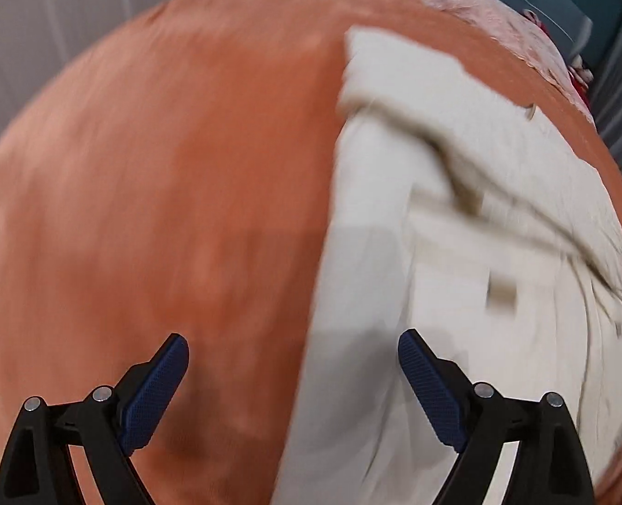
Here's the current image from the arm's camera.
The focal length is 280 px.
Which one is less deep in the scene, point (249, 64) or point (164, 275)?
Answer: Point (164, 275)
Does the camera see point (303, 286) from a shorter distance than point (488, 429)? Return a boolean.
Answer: False
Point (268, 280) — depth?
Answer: 160 millimetres
